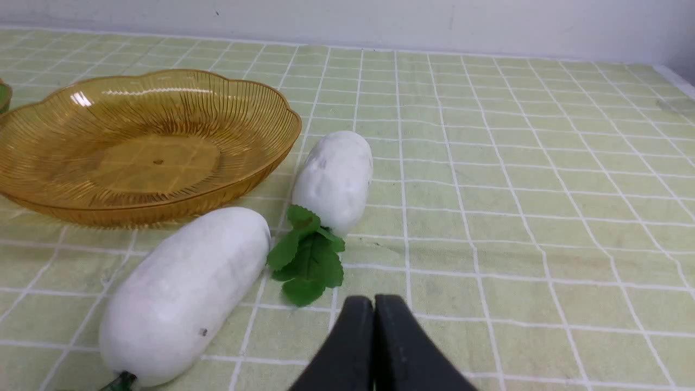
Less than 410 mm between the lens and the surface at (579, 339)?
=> yes
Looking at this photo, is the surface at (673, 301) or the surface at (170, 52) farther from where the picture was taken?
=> the surface at (170, 52)
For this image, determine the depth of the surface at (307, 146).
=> 486 mm
